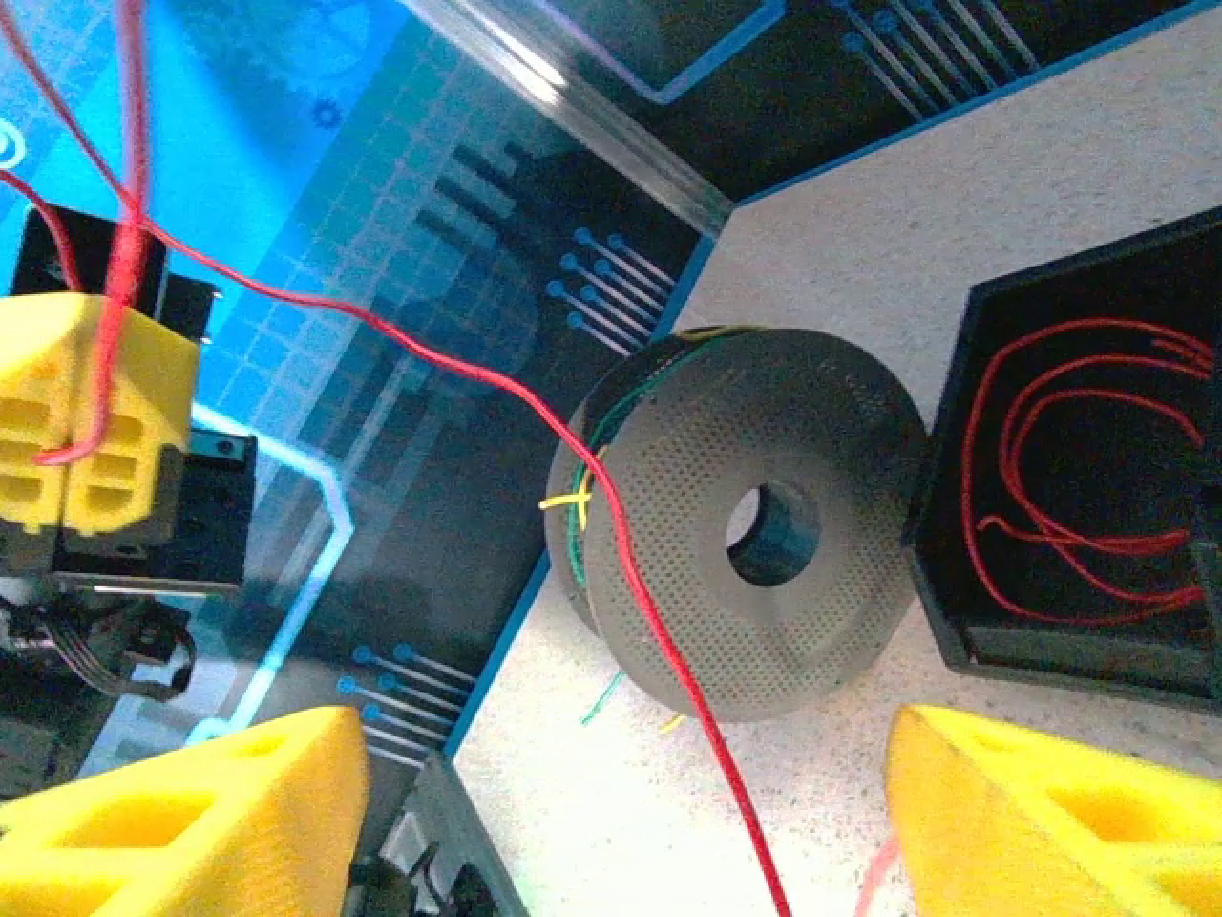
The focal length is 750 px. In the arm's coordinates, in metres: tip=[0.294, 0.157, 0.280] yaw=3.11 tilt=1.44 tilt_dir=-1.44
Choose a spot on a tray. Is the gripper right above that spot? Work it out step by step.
Tray: pixel (949, 480)
Spot straight below the gripper: below the image
Offset right in the image: about -0.008 m
Offset up in the image: about 0.207 m
Image right, in the arm's axes = (cos(yaw), sin(yaw)) = (cos(3.11), sin(3.11)) = (-1.000, 0.032)
Image up, in the arm's axes = (-sin(yaw), cos(yaw)) = (-0.032, -1.000)
Move = offset right * image right + offset up * image up = -0.008 * (-1.000, 0.032) + 0.207 * (-0.032, -1.000) = (0.001, -0.207) m
Goal = tip + move = (0.294, 0.157) + (0.001, -0.207) = (0.295, -0.050) m
Distance to move = sqrt(0.001^2 + (-0.207)^2) = 0.207 m
Lined up (within 0.02 m)? 0.207 >= 0.02, so no
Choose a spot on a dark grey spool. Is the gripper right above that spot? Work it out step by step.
Dark grey spool: pixel (764, 526)
Spot straight below the gripper: below the image
Offset right in the image: about -0.109 m
Offset up in the image: about 0.261 m
Image right, in the arm's axes = (cos(yaw), sin(yaw)) = (cos(3.11), sin(3.11)) = (-1.000, 0.032)
Image up, in the arm's axes = (-sin(yaw), cos(yaw)) = (-0.032, -1.000)
Move = offset right * image right + offset up * image up = -0.109 * (-1.000, 0.032) + 0.261 * (-0.032, -1.000) = (0.101, -0.264) m
Goal = tip + move = (0.294, 0.157) + (0.101, -0.264) = (0.395, -0.107) m
Distance to move = sqrt(0.101^2 + (-0.264)^2) = 0.283 m
Lined up (within 0.02 m)? 0.283 >= 0.02, so no
